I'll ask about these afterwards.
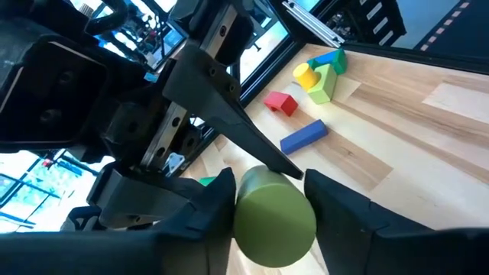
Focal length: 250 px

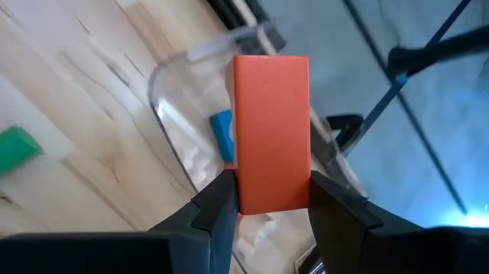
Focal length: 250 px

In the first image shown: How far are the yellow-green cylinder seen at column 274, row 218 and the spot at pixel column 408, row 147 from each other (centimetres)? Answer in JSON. {"estimate_cm": 25.8}
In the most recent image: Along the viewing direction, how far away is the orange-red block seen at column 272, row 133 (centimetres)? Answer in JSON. {"estimate_cm": 9.3}
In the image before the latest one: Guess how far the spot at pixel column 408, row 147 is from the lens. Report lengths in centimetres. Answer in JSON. {"estimate_cm": 27.6}
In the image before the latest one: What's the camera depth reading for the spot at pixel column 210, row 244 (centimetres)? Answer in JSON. {"estimate_cm": 6.1}
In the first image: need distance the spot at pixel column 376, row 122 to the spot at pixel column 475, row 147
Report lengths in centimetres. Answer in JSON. {"estimate_cm": 10.5}
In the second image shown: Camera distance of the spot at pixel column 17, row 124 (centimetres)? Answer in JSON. {"estimate_cm": 23.2}
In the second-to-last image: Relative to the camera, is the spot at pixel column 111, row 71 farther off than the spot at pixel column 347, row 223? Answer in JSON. {"estimate": true}
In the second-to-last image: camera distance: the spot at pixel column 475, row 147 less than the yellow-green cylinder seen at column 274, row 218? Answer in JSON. {"estimate": false}
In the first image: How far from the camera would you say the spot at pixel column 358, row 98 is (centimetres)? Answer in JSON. {"estimate_cm": 36.8}
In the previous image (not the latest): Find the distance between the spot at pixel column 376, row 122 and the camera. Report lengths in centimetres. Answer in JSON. {"estimate_cm": 32.2}
